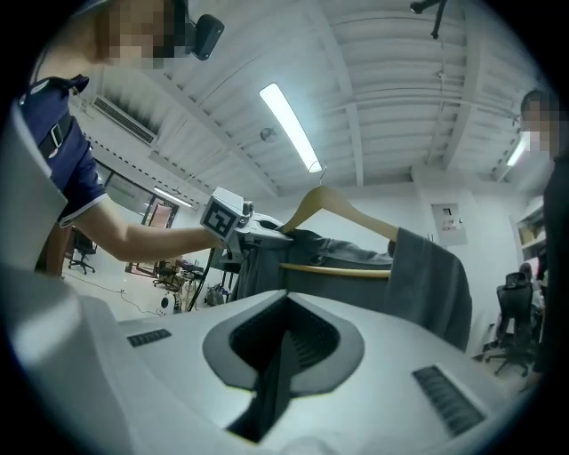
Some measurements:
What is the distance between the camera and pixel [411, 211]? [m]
Close to 1.55 m.
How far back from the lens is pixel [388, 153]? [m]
1.55 m or so.
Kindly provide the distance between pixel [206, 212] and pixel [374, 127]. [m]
2.03 m
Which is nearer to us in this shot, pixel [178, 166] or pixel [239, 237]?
Pretty sure it's pixel [239, 237].
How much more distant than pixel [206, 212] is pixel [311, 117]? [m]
Estimated 1.13 m.
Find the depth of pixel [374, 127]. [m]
That's 1.28 m.
